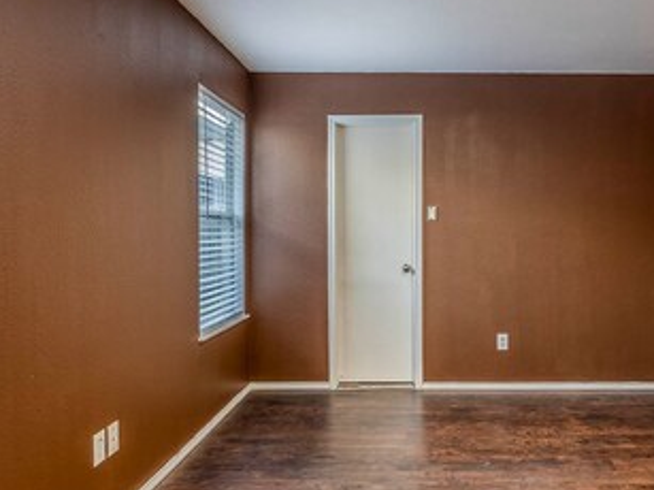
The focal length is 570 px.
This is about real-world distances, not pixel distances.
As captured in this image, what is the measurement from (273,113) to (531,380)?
106 inches

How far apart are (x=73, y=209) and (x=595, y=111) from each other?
11.2ft

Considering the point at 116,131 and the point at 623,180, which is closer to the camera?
the point at 116,131

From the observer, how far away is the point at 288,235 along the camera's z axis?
4.27m

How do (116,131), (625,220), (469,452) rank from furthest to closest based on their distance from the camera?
(625,220)
(469,452)
(116,131)

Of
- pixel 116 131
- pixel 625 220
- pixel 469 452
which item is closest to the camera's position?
pixel 116 131

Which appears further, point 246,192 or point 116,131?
point 246,192

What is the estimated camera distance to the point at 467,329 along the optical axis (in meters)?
4.08

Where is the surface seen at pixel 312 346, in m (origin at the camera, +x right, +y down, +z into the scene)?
(-0.07, 0.75, 4.28)

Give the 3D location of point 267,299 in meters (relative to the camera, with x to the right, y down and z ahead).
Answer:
(-0.39, 0.40, 4.30)

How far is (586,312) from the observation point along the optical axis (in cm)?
392

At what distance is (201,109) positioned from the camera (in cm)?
342

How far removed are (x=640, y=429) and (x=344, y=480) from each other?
180cm

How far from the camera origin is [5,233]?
184cm

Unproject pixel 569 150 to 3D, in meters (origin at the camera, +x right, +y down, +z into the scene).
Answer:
(1.78, -0.69, 3.94)

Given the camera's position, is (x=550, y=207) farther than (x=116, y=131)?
Yes

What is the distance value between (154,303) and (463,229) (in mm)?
2222

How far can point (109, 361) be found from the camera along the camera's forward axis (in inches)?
94.9

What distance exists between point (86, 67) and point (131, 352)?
1.14m

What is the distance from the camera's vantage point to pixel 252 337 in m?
4.31

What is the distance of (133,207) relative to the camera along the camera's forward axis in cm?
260

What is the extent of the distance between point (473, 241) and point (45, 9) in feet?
9.60

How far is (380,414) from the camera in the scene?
366 centimetres
